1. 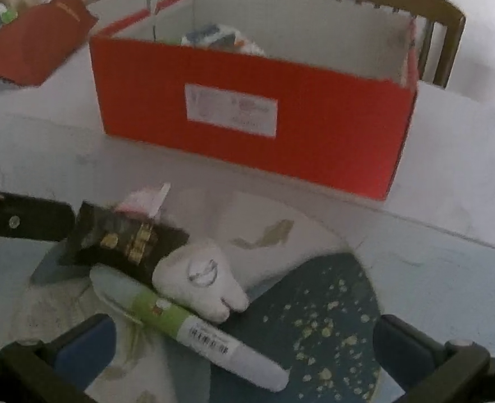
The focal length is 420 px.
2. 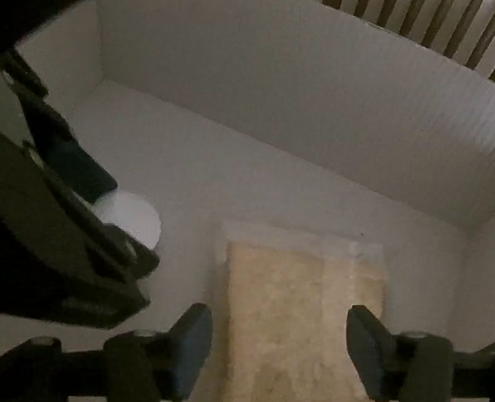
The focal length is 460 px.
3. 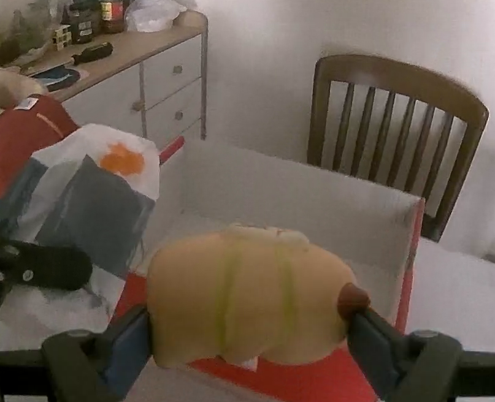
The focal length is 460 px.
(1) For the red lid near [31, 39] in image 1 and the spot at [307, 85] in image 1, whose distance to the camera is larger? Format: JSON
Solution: {"estimate": "red lid near [31, 39] in image 1"}
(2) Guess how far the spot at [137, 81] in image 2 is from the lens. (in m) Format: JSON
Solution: {"estimate_m": 0.291}
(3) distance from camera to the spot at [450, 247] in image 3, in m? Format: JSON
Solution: {"estimate_m": 1.244}
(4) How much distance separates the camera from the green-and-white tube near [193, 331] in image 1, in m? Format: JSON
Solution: {"estimate_m": 0.220}
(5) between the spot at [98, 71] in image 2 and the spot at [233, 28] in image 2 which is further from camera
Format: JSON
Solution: {"estimate": "spot at [98, 71] in image 2"}
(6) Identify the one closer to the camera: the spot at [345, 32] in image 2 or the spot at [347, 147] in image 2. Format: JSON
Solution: {"estimate": "spot at [345, 32] in image 2"}
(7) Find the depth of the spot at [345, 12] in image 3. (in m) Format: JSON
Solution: {"estimate_m": 1.036}
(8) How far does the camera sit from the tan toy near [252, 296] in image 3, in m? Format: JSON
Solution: {"estimate_m": 0.122}
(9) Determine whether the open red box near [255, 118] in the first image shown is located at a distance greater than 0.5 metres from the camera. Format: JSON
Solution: {"estimate": false}
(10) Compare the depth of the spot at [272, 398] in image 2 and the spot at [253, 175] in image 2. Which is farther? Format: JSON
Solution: {"estimate": "spot at [253, 175] in image 2"}
